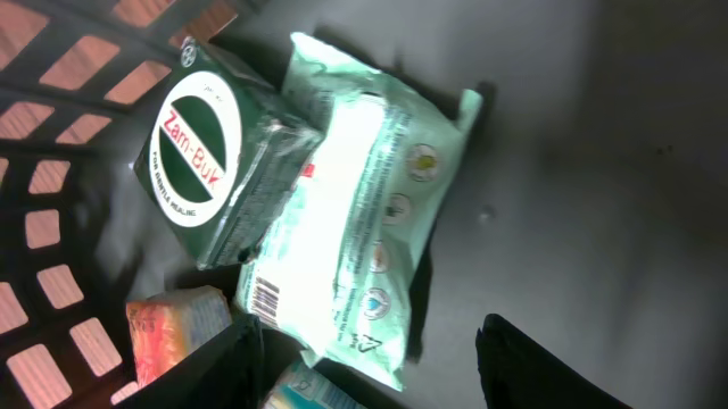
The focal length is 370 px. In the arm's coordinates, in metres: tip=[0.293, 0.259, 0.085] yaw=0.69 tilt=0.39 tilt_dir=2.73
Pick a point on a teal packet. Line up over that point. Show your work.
Teal packet: pixel (360, 288)
Spot straight below the gripper: (384, 285)
Error right in the image ≈ -0.008 m
Error up in the image ≈ -0.001 m
Image right, in the arm's axes = (cos(yaw), sin(yaw)) = (cos(0.69), sin(0.69)) = (0.771, 0.637)
Image up, in the arm's axes = (-sin(yaw), cos(yaw)) = (-0.637, 0.771)
Move = error right × image right + error up × image up = -0.008 × (0.771, 0.637) + (-0.001) × (-0.637, 0.771) = (-0.006, -0.006) m
Target = tip + move = (0.293, 0.259) + (-0.006, -0.006) = (0.287, 0.253) m
Distance to move = √((-0.006)² + (-0.006)²) = 0.008 m
Lined up before the move (within 0.02 m)? 0.008 < 0.02, so yes
